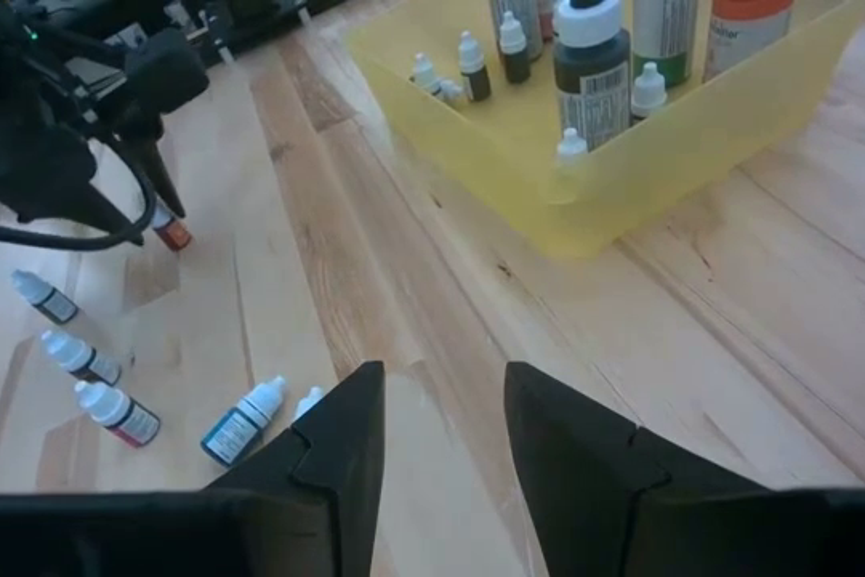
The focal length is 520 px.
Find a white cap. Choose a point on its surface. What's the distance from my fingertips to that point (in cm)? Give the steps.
Where the fingertips would meet: at (447, 380), depth ≈ 10.9 cm
White cap: at (588, 26), depth ≈ 23.7 cm
Forward = object depth - fingertip depth = 23.7 - 10.9 = 12.8 cm
Right of the fingertips ≈ 7.7 cm
Down from the fingertips ≈ -14.0 cm
Total distance = √(forward² + right² + down²) = √(12.8² + 7.7² + (-14.0)²) = 20.5 cm
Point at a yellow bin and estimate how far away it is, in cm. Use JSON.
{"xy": [574, 205], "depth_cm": 23.0}
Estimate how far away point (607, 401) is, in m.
0.21
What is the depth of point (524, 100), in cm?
37.4
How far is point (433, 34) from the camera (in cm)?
40.4
